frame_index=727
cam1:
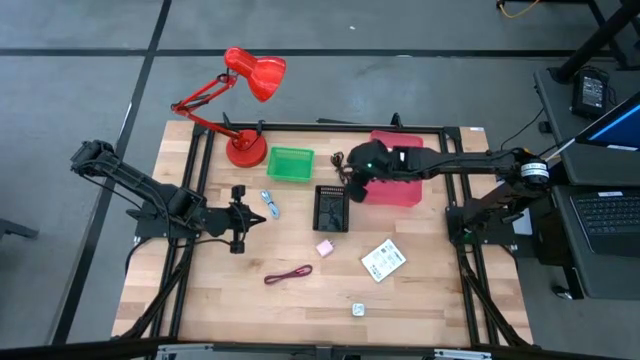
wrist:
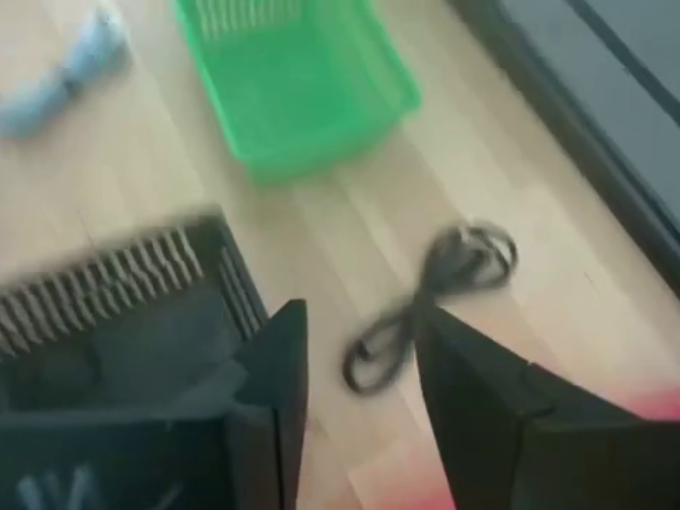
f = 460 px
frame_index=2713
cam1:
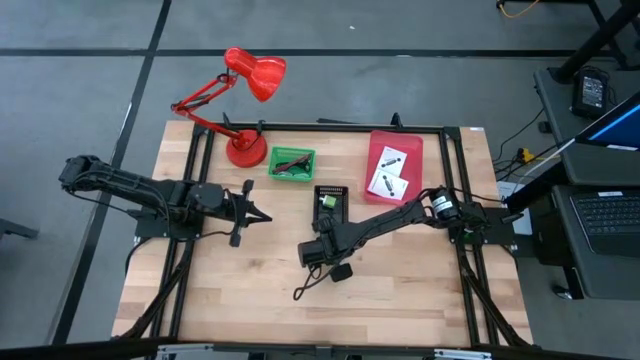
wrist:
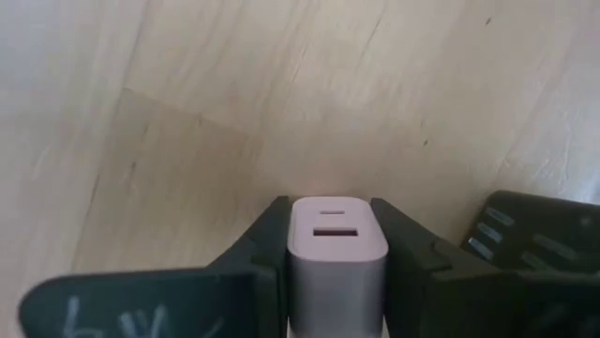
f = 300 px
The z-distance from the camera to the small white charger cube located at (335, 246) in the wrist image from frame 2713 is 75 mm.
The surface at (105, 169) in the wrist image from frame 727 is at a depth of 289 mm.
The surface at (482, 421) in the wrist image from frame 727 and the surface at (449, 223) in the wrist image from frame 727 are 237 mm apart.
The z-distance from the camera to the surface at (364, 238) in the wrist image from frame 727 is 290 mm.
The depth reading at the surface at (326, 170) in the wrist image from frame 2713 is 106 mm.
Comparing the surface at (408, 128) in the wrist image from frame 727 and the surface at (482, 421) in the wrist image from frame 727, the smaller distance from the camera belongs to the surface at (482, 421) in the wrist image from frame 727.
